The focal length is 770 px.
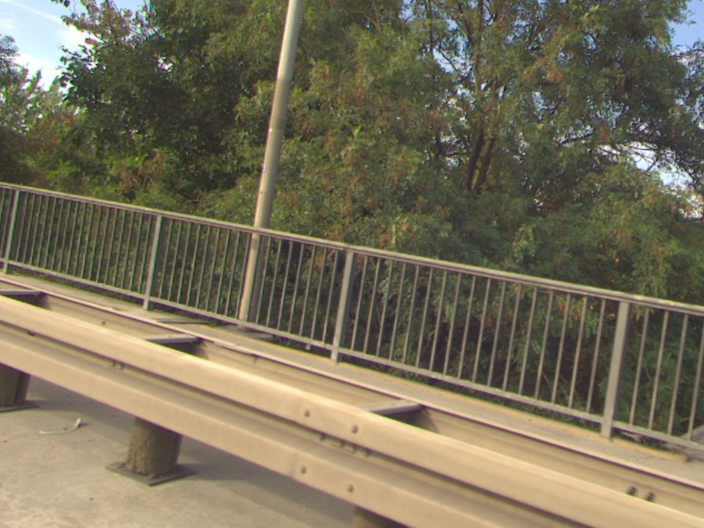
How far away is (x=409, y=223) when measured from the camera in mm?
7173

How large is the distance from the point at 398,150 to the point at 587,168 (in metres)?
4.25

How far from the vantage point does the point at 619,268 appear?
9746 mm

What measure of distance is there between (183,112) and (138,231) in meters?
5.44

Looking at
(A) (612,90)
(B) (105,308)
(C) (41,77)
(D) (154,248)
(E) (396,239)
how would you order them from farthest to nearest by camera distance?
1. (C) (41,77)
2. (A) (612,90)
3. (D) (154,248)
4. (B) (105,308)
5. (E) (396,239)

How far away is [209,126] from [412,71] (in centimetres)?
745

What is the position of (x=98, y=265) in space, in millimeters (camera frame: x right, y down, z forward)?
(-3077, -1, 10515)

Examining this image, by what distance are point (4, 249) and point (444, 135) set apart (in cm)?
526

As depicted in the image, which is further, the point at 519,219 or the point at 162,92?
the point at 162,92

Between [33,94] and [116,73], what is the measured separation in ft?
164

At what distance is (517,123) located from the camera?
1092 centimetres

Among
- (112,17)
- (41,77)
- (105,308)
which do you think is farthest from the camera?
(41,77)

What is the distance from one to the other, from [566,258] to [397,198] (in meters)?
2.36

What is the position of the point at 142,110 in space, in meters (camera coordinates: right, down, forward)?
(-3.51, -2.57, 14.17)

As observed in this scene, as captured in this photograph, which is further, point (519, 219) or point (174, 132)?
point (174, 132)

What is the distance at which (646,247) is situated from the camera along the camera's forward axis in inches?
348

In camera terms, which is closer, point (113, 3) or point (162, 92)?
point (162, 92)

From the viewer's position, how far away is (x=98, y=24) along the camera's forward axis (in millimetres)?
18240

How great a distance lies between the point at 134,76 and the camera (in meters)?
14.0

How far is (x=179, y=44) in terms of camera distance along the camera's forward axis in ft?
45.7

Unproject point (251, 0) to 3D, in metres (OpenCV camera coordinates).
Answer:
(-1.36, -3.57, 11.13)

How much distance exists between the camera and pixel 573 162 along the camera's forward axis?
33.9 feet

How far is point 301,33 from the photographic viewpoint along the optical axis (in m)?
9.11
